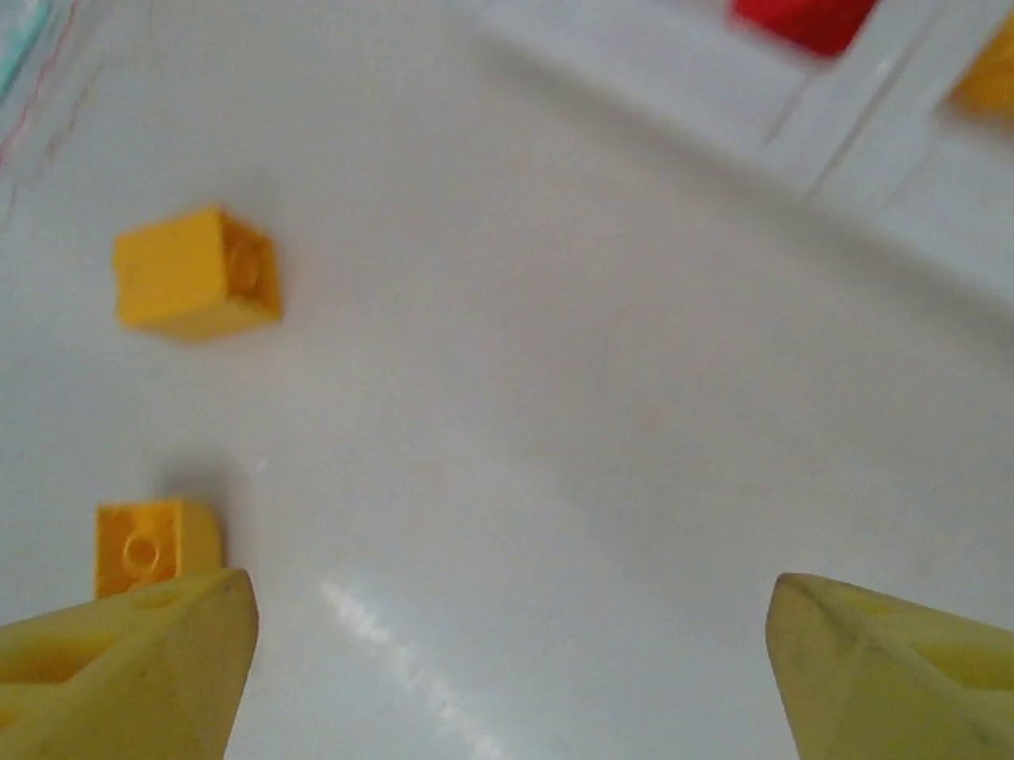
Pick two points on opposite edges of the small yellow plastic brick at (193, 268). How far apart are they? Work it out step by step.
Actual span ~ 4.2 cm
Edges: (186, 216), (204, 340)
Apparent span = sqrt((204 - 186)**2 + (340 - 216)**2) = 125 px
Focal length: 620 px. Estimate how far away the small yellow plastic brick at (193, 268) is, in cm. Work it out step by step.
Distance = focal length * actual span / apparent span = 620 * 4.2 / 125 = 20.8 cm
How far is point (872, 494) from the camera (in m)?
0.171
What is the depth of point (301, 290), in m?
0.217
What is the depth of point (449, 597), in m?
0.192
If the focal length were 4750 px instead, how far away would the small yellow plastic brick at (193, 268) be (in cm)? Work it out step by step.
Distance = focal length * actual span / apparent span = 4750 * 4.2 / 125 = 159.6 cm
